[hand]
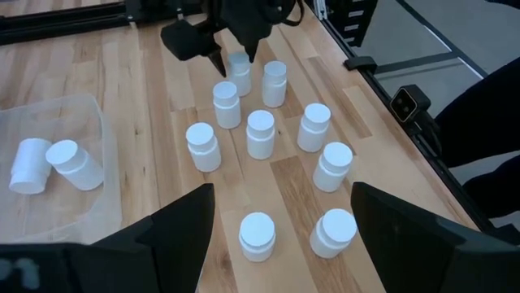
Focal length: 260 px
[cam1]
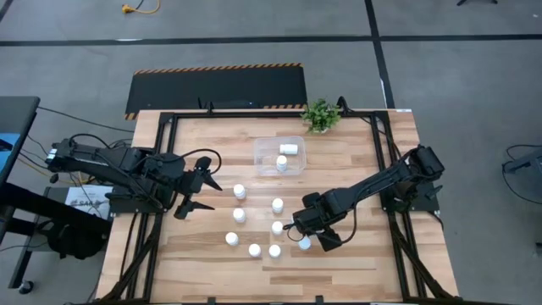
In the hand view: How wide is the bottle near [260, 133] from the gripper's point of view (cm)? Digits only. 3.8
